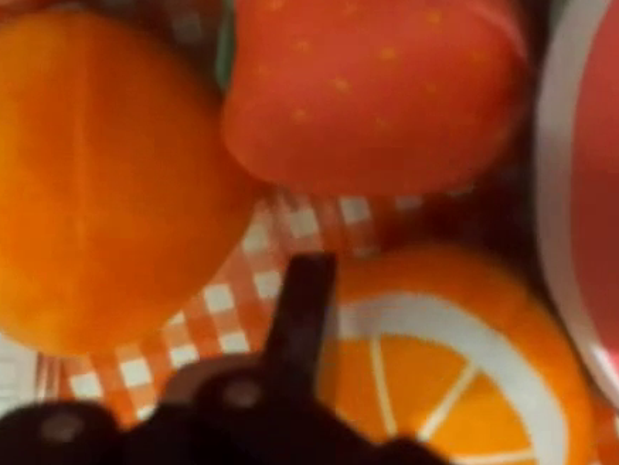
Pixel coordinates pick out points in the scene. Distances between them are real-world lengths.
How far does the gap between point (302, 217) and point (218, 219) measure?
0.107ft

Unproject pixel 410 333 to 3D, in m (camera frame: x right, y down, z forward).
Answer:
(0.016, 0.016, 0.162)

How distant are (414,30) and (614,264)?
0.146 feet

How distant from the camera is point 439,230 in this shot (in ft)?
0.650

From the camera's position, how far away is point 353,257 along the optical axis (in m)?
0.186

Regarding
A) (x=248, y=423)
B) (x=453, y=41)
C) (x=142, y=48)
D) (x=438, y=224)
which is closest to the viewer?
(x=248, y=423)

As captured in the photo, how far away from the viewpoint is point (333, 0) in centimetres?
15.0

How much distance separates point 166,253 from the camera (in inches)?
6.62

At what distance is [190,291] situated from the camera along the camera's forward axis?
0.580ft

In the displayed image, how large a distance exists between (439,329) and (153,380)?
7.6cm

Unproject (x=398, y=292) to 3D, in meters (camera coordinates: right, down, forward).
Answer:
(0.014, 0.010, 0.167)

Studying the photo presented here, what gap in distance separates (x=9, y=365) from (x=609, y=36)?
0.128 meters

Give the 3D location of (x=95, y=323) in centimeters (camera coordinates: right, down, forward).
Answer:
(-3.3, 1.4, 17.0)

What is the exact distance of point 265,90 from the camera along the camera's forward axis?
15.4cm

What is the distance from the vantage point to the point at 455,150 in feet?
0.516

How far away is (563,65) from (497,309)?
4.2 centimetres

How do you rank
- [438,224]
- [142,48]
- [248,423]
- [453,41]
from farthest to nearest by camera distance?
[438,224] → [142,48] → [453,41] → [248,423]

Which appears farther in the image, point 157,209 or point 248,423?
point 157,209

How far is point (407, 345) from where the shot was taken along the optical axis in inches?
6.34

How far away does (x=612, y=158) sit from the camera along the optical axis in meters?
0.142

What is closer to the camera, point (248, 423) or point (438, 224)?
point (248, 423)

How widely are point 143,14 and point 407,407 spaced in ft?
0.287
